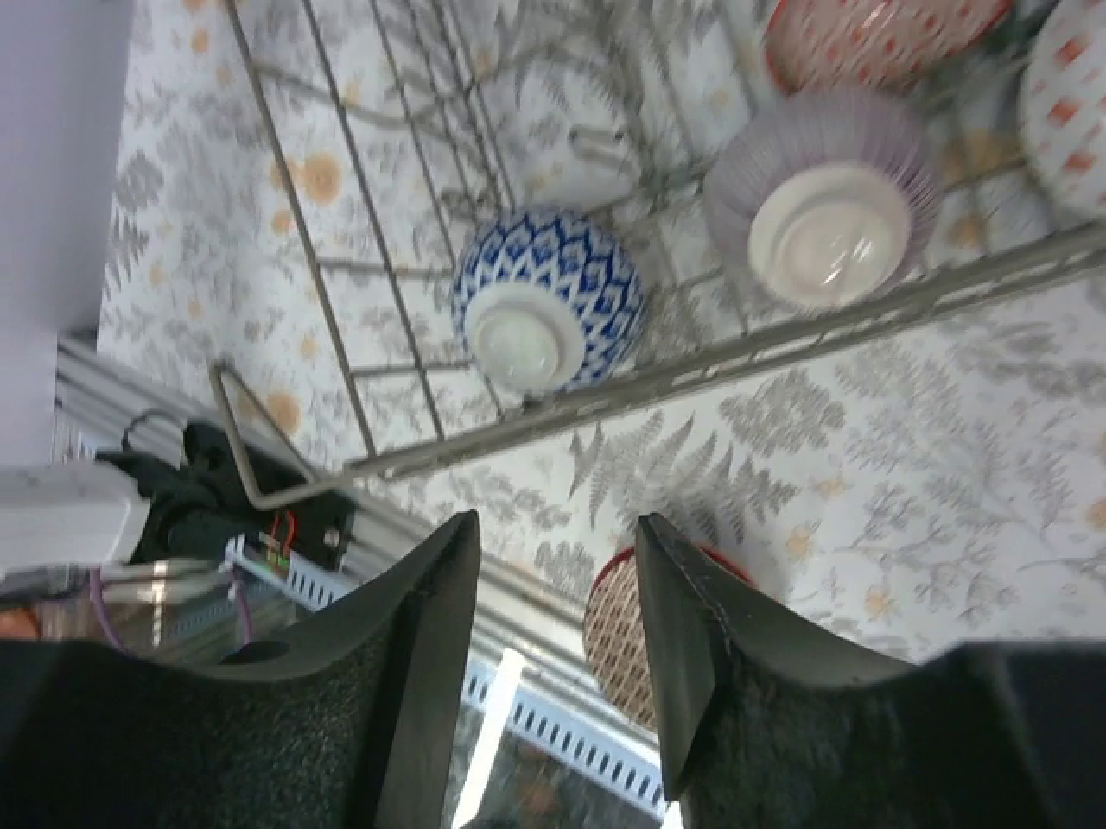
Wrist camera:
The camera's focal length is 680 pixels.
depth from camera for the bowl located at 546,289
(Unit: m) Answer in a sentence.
Looking through the camera, the bowl located at 546,289 is about 0.351 meters away.
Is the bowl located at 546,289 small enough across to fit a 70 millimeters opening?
nope
